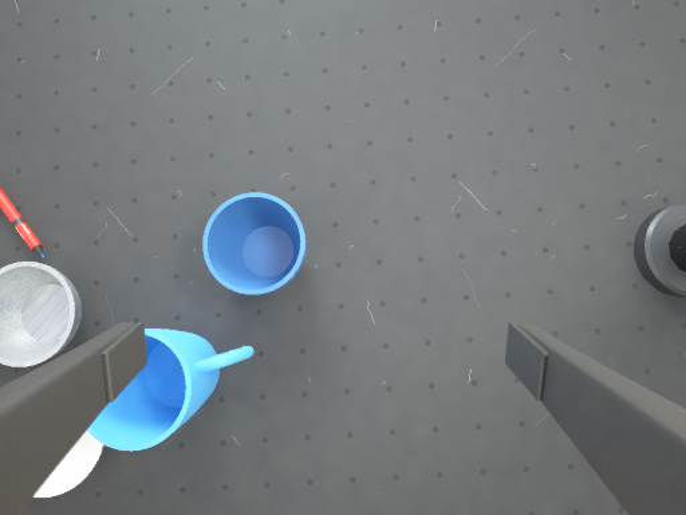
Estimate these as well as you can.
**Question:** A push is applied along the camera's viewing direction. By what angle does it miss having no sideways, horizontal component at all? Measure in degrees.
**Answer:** 6

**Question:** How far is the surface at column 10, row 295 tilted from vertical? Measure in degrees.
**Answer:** 29

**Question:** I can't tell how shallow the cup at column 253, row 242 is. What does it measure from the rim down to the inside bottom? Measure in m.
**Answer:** 0.062

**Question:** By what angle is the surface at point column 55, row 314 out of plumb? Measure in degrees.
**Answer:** 90

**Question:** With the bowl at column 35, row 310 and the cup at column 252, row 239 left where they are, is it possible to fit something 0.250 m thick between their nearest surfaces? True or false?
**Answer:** False.

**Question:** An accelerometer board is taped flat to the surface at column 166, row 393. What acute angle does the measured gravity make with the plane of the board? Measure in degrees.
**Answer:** 90

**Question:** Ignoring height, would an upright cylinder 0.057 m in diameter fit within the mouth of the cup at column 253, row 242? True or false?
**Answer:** True.

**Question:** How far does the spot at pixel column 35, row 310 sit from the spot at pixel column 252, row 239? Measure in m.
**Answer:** 0.224

